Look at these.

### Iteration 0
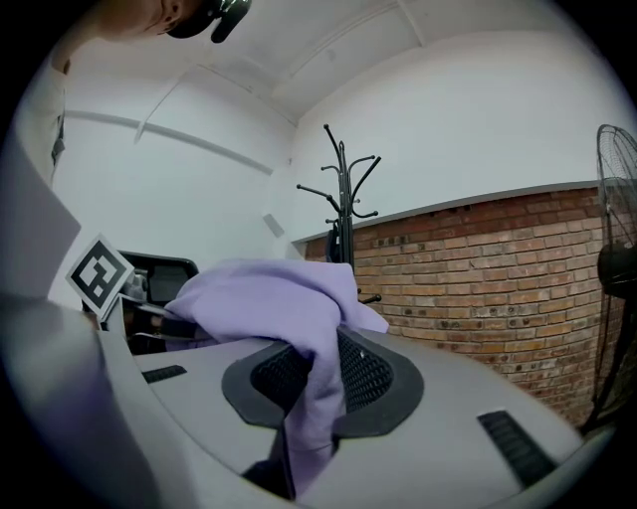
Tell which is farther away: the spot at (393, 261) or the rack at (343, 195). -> The spot at (393, 261).
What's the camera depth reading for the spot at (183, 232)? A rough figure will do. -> Approx. 80 cm.
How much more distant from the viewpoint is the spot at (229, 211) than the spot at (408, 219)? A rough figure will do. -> Approx. 27 cm.

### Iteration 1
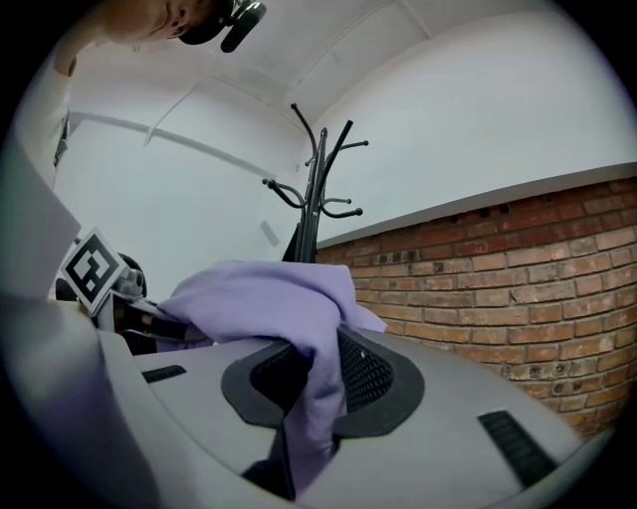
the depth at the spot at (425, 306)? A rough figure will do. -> Approx. 47 cm.
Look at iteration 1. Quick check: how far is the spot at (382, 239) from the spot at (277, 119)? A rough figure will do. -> Approx. 181 cm.
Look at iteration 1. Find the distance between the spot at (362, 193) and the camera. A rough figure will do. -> Approx. 65 cm.
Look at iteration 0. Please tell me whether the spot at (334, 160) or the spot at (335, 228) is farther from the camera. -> The spot at (334, 160).
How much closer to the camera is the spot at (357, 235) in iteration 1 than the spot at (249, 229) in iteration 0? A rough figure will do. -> 46 cm.
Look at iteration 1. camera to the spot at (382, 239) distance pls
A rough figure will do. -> Approx. 68 cm.
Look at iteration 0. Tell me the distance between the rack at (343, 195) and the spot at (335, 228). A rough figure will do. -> Approx. 14 cm.
